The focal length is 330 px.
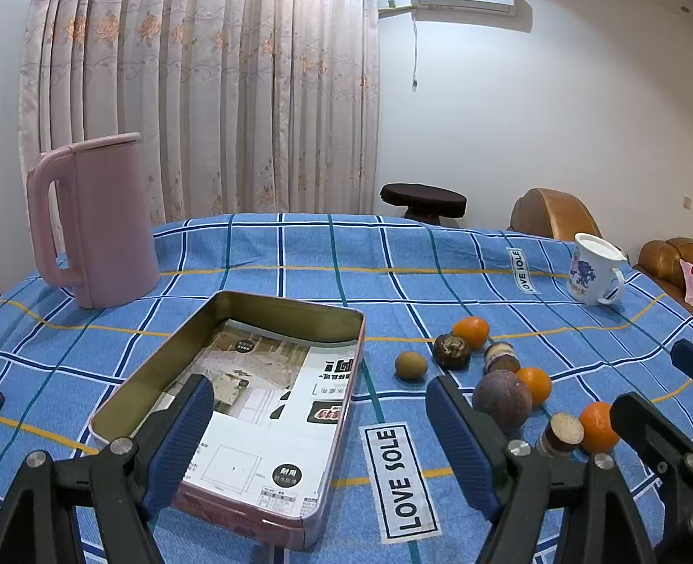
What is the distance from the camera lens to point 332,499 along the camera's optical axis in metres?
0.171

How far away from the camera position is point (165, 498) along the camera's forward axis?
6.0 cm

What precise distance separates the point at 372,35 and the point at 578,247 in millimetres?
2436

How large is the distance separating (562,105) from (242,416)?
2796 millimetres

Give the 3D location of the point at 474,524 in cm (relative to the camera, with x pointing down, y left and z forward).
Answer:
(14.8, -8.4, 15.2)

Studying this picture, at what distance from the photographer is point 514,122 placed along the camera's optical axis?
6.851 feet

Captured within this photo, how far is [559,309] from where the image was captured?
16.39 inches

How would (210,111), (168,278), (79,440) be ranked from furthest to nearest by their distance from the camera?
(210,111) → (168,278) → (79,440)

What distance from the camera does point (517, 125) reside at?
6.858 ft

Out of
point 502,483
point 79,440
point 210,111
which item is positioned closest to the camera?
point 502,483

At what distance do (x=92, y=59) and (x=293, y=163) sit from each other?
1162 mm

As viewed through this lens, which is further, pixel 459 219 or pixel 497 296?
pixel 459 219

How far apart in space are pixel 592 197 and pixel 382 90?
191.0 cm

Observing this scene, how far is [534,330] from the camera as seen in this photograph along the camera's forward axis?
36.2cm

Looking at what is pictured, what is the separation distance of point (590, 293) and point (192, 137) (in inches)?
52.19

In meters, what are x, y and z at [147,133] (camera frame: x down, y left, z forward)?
(-0.492, 0.634, 0.843)

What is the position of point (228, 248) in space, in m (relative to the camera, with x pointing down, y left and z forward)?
(-0.050, 0.172, 0.460)

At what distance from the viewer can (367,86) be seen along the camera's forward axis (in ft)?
7.173

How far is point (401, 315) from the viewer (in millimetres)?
375

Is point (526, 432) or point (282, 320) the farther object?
point (282, 320)

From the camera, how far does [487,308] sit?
1.328ft

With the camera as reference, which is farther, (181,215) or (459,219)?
(459,219)

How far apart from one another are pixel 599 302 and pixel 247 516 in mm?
575
